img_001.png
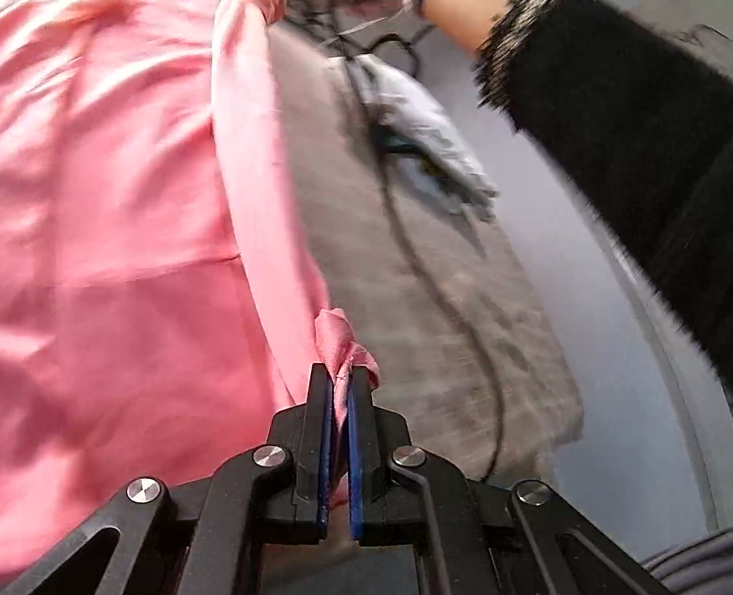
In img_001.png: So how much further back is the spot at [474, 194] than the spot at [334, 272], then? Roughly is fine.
Taking the spot at [334, 272] as the reference, the spot at [474, 194] is farther away by 28 cm.
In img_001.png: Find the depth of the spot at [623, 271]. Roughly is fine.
Seen from the camera, the spot at [623, 271] lies at a depth of 95 cm.
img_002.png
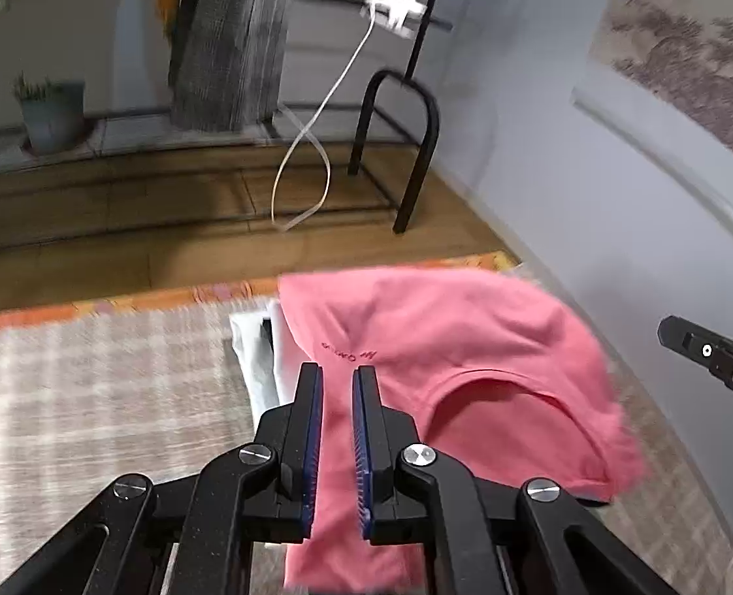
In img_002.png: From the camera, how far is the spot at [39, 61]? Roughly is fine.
The spot at [39, 61] lies at roughly 66 cm from the camera.
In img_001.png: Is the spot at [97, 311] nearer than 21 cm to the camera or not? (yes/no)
yes
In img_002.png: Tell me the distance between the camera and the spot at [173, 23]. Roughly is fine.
The range from the camera to the spot at [173, 23] is 49 cm.
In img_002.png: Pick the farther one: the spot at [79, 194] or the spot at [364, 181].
Seen from the camera, of the spot at [79, 194] and the spot at [364, 181] the further one is the spot at [364, 181].
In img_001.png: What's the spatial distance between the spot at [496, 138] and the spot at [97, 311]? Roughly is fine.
The direct distance between the spot at [496, 138] and the spot at [97, 311] works out to 142 cm.
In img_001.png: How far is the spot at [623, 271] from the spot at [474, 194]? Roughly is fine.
The actual distance between the spot at [623, 271] and the spot at [474, 194] is close to 69 cm.
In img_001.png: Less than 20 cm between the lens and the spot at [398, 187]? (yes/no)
no
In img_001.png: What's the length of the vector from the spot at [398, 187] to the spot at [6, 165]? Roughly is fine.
The 3D distance between the spot at [398, 187] and the spot at [6, 165] comes to 39 cm.
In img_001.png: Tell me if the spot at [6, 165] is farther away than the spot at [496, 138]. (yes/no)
no
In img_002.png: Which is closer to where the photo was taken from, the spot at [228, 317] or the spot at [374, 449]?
Out of the spot at [228, 317] and the spot at [374, 449], closest to the camera is the spot at [374, 449].
